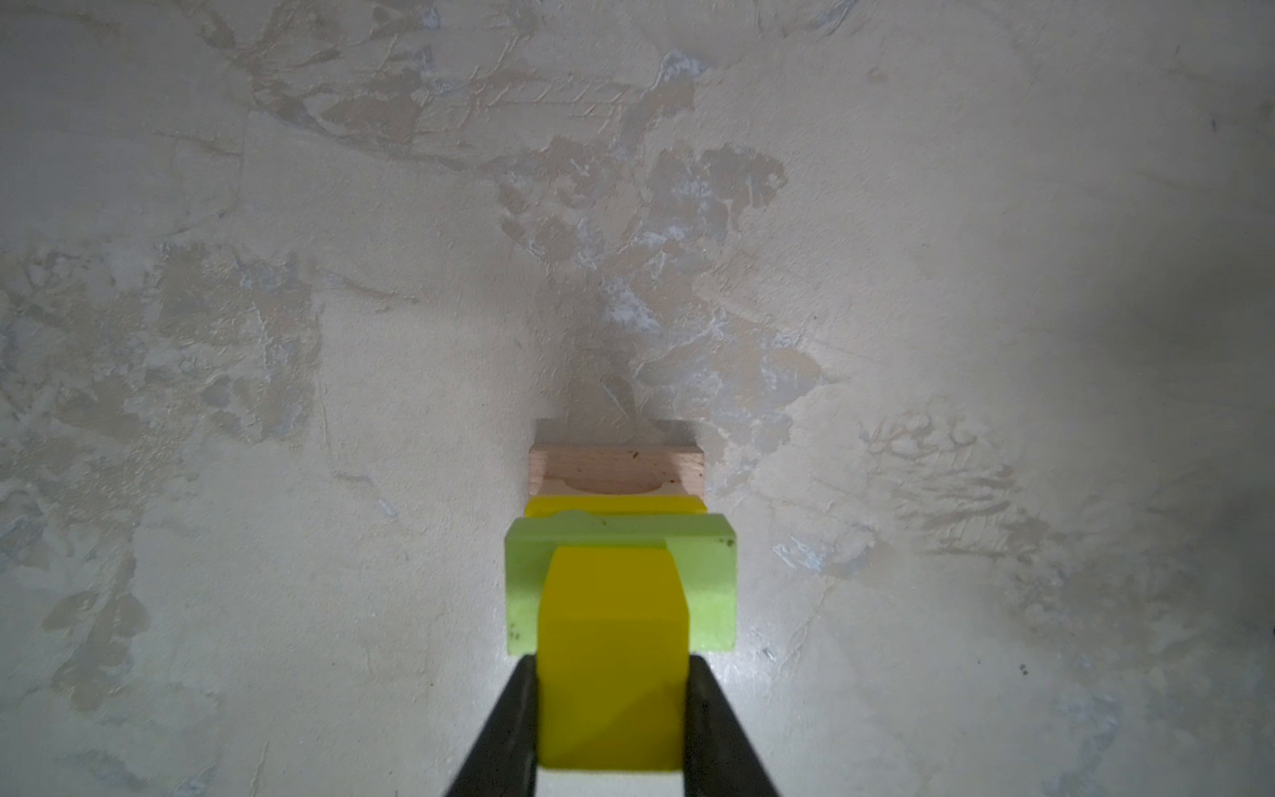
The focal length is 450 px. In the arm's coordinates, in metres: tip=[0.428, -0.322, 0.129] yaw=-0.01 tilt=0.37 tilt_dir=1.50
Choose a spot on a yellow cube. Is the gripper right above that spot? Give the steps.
Yellow cube: pixel (611, 606)
Where the gripper would land: (608, 643)
Gap right in the picture ≈ 0.001 m
Gap up in the picture ≈ 0.011 m
Picture right, in the arm's axes = (cos(yaw), sin(yaw)) = (cos(-0.01), sin(-0.01)) = (1.000, -0.010)
Picture up, in the arm's axes = (-sin(yaw), cos(yaw)) = (0.010, 1.000)
Move = gap right * picture right + gap up * picture up = 0.001 * (1.000, -0.010) + 0.011 * (0.010, 1.000) = (0.001, 0.011) m
New position = tip + move = (0.428, -0.322) + (0.001, 0.011) = (0.429, -0.311) m
Distance to move = sqrt(0.001^2 + 0.011^2) = 0.011 m
Lined up (within 0.02 m)? 0.011 < 0.02, so yes
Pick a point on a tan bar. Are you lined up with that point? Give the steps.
Tan bar: pixel (614, 468)
Where the gripper would land: (608, 643)
Gap right in the picture ≈ 0.005 m
Gap up in the picture ≈ 0.009 m
Picture right, in the arm's axes = (cos(yaw), sin(yaw)) = (cos(-0.01), sin(-0.01)) = (1.000, -0.010)
Picture up, in the arm's axes = (-sin(yaw), cos(yaw)) = (0.010, 1.000)
Move = gap right * picture right + gap up * picture up = 0.005 * (1.000, -0.010) + 0.009 * (0.010, 1.000) = (0.005, 0.009) m
New position = tip + move = (0.428, -0.322) + (0.005, 0.009) = (0.433, -0.313) m
Distance to move = sqrt(0.005^2 + 0.009^2) = 0.010 m
Lined up (within 0.02 m)? 0.010 < 0.02, so yes
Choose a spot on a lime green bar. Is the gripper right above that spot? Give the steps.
Lime green bar: pixel (713, 587)
Where the gripper would land: (608, 643)
Gap right in the picture ≈ 0.028 m
Gap up in the picture ≈ -0.001 m
Picture right, in the arm's axes = (cos(yaw), sin(yaw)) = (cos(-0.01), sin(-0.01)) = (1.000, -0.010)
Picture up, in the arm's axes = (-sin(yaw), cos(yaw)) = (0.010, 1.000)
Move = gap right * picture right + gap up * picture up = 0.028 * (1.000, -0.010) + (-0.001) * (0.010, 1.000) = (0.028, -0.001) m
New position = tip + move = (0.428, -0.322) + (0.028, -0.001) = (0.456, -0.323) m
Distance to move = sqrt(0.028^2 + (-0.001)^2) = 0.028 m
Lined up (within 0.02 m)? 0.028 >= 0.02, so no
